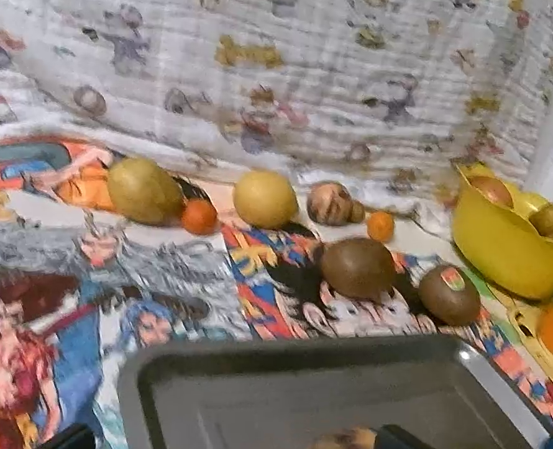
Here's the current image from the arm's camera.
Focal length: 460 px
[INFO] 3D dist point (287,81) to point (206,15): 111 mm
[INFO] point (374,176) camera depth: 584 mm
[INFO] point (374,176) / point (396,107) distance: 98 mm
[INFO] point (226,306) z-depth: 331 mm
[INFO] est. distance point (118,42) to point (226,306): 285 mm
